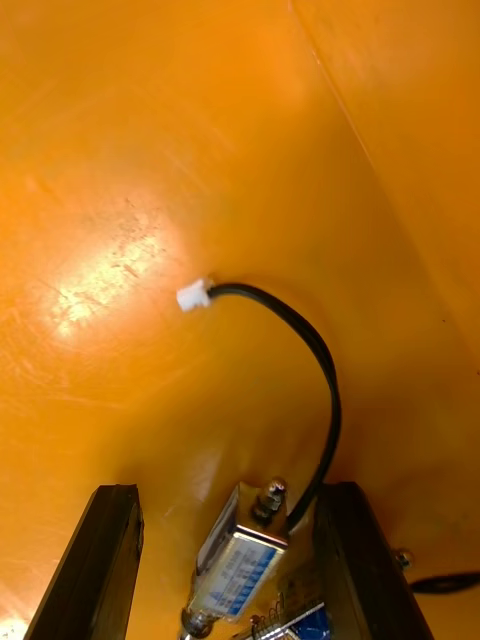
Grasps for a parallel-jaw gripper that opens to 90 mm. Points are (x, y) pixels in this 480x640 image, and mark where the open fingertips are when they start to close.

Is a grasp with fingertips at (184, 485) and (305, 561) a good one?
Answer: Yes

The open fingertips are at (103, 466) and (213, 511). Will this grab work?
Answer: No

